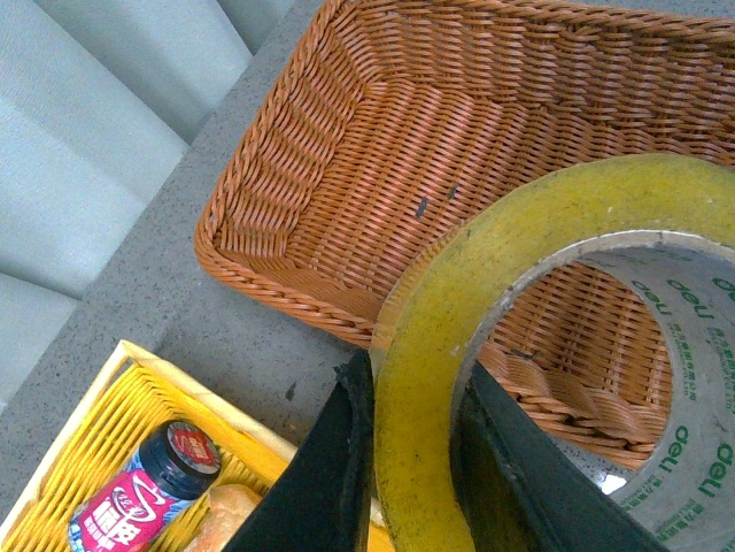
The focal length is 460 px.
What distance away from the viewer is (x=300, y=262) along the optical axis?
1.078 feet

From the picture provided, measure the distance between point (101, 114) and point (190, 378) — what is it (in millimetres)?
223

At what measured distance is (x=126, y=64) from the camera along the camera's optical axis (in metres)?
0.363

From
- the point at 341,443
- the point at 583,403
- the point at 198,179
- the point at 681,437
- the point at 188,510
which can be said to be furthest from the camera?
the point at 198,179

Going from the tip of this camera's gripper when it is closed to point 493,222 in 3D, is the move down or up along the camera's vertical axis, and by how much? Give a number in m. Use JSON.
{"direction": "up", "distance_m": 0.030}

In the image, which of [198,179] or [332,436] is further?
[198,179]

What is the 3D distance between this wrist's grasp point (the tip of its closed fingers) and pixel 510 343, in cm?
18.6

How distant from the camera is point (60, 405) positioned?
353 millimetres

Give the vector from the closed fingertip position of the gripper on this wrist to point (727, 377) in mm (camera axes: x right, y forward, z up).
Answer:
(81, 12, -5)

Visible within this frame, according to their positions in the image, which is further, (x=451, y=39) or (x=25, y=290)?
(x=25, y=290)

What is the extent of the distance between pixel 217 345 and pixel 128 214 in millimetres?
154

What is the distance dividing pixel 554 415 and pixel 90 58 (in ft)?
1.249

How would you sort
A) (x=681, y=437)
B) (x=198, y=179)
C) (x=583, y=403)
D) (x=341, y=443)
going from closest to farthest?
(x=341, y=443) → (x=681, y=437) → (x=583, y=403) → (x=198, y=179)

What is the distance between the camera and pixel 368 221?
32.5cm

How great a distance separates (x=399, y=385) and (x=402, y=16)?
312 millimetres

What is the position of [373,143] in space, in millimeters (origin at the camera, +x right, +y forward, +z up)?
(6, 346, 106)

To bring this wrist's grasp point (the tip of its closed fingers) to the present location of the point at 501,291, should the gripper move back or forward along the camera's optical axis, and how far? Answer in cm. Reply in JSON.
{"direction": "back", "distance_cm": 1.9}

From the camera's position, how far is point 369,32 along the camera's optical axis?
1.103 ft

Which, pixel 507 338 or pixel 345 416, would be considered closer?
pixel 345 416

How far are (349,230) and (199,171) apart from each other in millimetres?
167

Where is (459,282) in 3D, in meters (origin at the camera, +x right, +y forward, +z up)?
(0.017, 0.083, 0.000)

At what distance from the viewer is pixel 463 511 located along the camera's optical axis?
0.082 meters

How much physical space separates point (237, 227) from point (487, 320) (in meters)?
0.252

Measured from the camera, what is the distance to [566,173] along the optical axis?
85 mm

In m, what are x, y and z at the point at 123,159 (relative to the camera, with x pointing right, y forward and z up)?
(-0.197, 0.369, 0.100)

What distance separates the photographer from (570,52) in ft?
0.932

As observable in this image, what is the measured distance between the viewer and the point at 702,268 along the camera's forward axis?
0.094 meters
